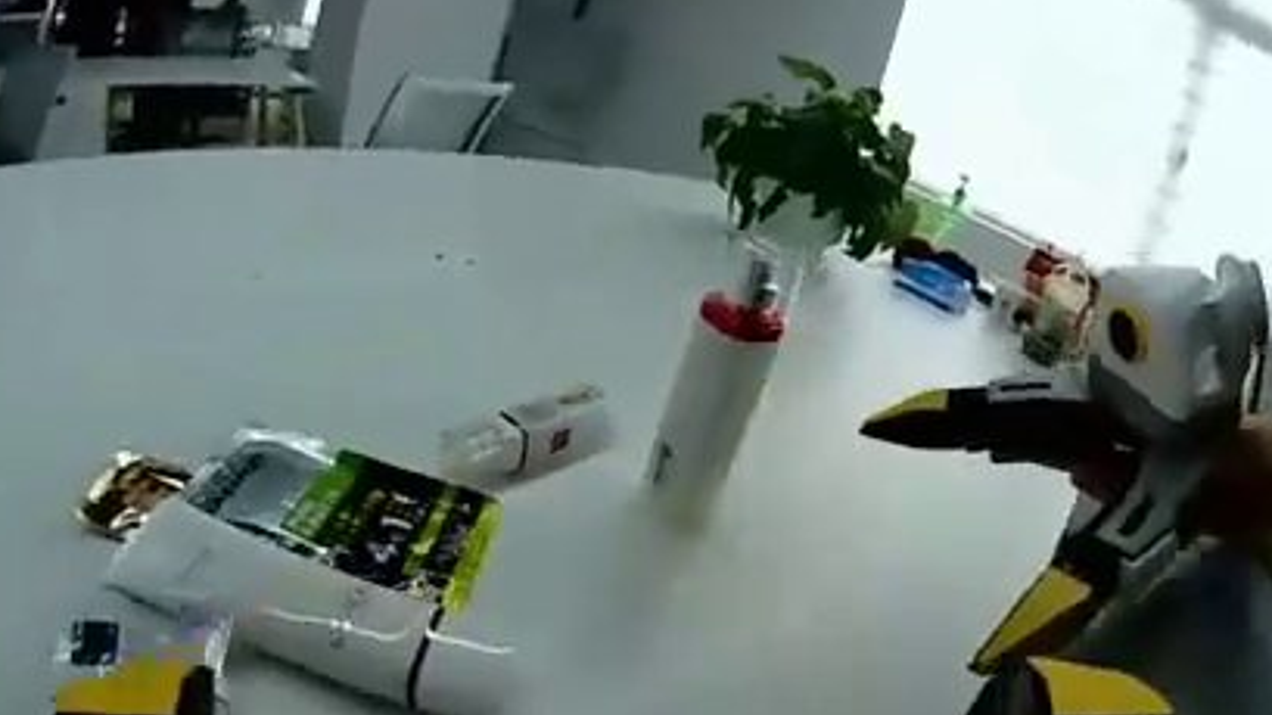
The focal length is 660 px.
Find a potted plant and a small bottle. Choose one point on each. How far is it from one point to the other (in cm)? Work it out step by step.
Potted plant: at (813, 175), depth ~ 94.8 cm
Small bottle: at (738, 331), depth ~ 32.8 cm
Difference in the image plane ~ 37.7 cm
Depth difference = 94.8 - 32.8 = 62.0 cm
Distance = sqrt(difference in the image plane**2 + depth difference**2) = sqrt(37.7**2 + 62.0**2) = 72.6 cm
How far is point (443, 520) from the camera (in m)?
0.327
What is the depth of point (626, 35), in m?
3.094
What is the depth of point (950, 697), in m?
0.291
